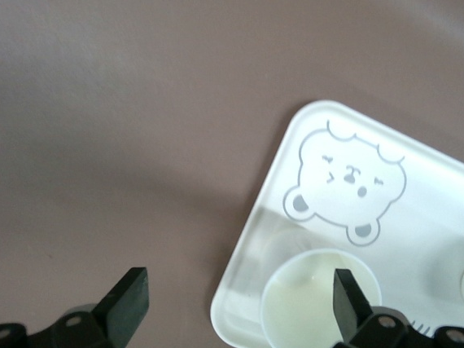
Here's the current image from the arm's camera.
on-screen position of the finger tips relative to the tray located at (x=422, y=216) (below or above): below
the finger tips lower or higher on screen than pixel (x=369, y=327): higher
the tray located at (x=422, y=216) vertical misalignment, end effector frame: 7mm up
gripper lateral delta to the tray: 156mm to the right
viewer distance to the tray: 284mm
